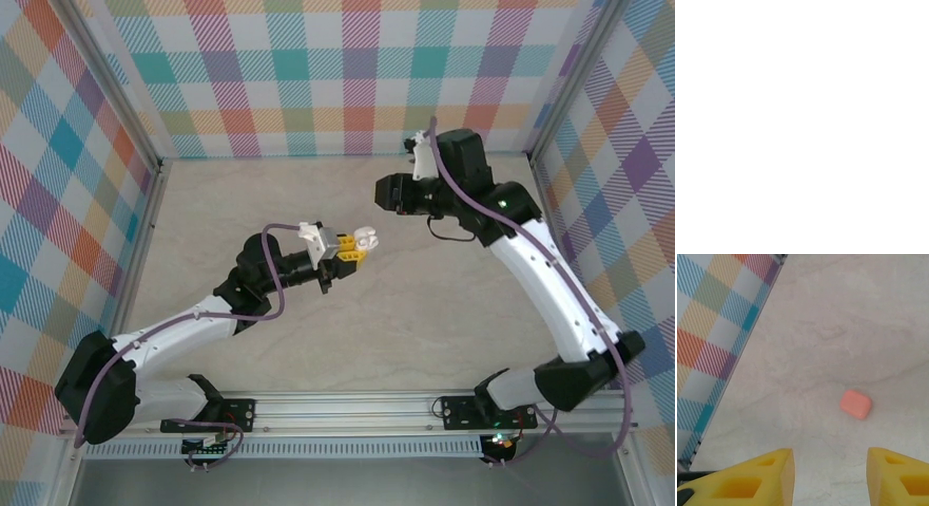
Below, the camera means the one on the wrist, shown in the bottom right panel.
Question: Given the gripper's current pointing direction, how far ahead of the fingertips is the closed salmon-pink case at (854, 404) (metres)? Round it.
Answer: about 0.32 m

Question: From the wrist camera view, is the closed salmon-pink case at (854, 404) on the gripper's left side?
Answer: no

